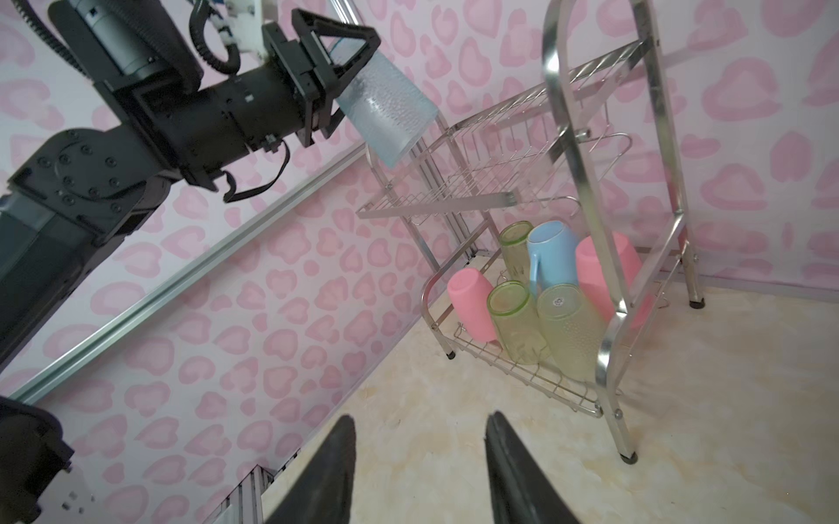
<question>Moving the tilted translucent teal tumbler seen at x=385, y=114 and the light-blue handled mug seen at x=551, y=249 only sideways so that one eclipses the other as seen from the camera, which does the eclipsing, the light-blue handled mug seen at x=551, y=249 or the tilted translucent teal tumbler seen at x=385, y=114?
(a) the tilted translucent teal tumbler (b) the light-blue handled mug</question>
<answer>a</answer>
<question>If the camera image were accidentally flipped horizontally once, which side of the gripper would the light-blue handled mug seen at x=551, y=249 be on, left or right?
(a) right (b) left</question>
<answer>b</answer>
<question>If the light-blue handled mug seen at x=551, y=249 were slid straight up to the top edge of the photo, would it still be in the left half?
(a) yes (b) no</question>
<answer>b</answer>
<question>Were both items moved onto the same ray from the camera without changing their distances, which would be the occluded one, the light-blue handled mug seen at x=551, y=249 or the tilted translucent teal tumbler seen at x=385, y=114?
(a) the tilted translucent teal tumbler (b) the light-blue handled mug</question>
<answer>b</answer>
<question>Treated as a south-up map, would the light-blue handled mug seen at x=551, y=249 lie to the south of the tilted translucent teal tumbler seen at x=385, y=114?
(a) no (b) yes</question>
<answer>a</answer>
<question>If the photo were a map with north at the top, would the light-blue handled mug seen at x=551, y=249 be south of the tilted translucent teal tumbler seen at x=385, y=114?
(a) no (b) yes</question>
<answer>b</answer>
